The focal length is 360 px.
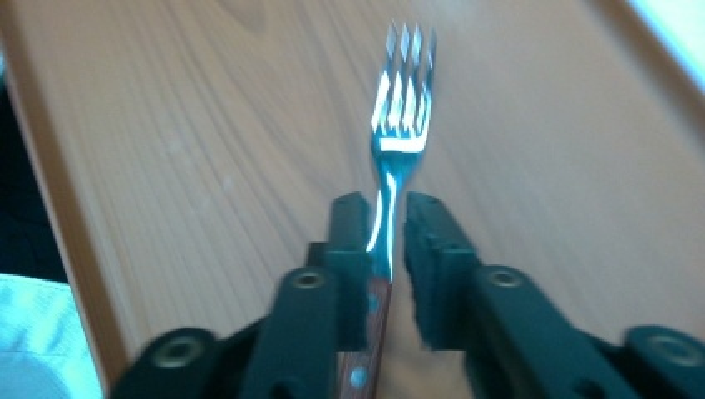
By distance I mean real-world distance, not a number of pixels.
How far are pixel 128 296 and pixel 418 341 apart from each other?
0.125m

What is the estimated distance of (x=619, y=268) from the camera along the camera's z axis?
0.483 ft

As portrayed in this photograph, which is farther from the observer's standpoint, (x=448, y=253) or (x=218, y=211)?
(x=218, y=211)

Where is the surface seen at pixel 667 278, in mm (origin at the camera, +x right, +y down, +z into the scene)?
(128, 32, 145)

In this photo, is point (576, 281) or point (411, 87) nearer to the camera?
point (576, 281)

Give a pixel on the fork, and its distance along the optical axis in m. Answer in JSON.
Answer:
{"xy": [399, 117], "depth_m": 0.167}

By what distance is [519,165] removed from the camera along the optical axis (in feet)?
0.522

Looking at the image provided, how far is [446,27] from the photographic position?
17.6 cm

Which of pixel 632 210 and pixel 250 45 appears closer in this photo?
pixel 632 210

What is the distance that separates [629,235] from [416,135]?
98mm

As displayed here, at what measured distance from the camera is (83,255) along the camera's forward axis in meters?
0.156

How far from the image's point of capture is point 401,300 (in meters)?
0.147

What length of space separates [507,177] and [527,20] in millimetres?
80

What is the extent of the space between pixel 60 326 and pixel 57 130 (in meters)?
0.110

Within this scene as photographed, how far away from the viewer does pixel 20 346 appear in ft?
0.643

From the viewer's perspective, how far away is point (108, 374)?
0.142 meters

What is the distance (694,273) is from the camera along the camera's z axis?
145 mm

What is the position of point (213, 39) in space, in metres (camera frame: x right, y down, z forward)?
(-0.070, -0.082, 0.183)
